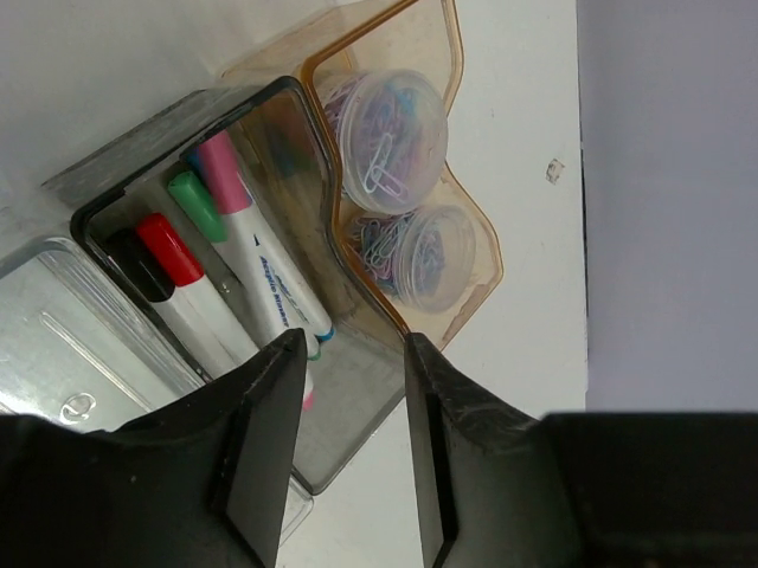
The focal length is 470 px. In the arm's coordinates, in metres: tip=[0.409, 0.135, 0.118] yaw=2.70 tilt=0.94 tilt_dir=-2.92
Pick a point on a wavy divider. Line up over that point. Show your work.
Wavy divider: at (336, 202)
Where the gripper would land: (209, 276)
Offset right in the image ≈ 0.032 m
Offset up in the image ≈ 0.035 m
Image right, in the arm's axes = (cos(yaw), sin(yaw)) = (cos(2.70), sin(2.70)) = (-0.904, 0.427)
Image up, in the arm's axes = (-sin(yaw), cos(yaw)) = (-0.427, -0.904)
Move = offset right * image right + offset up * image up = 0.032 * (-0.904, 0.427) + 0.035 * (-0.427, -0.904) = (-0.044, -0.018) m
Goal = tip + move = (0.409, 0.135) + (-0.044, -0.018) = (0.365, 0.117) m
Distance to move = sqrt((-0.044)^2 + (-0.018)^2) = 0.048 m
Lined up already (within 0.02 m)? 0.048 >= 0.02, so no
